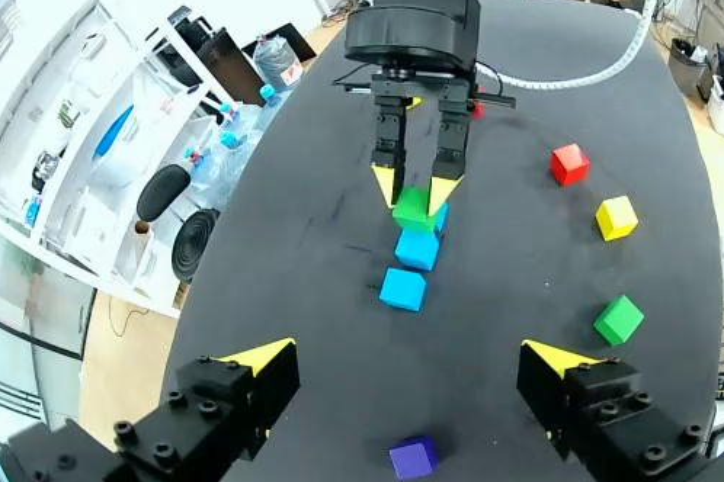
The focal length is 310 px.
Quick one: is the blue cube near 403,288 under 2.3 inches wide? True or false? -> True
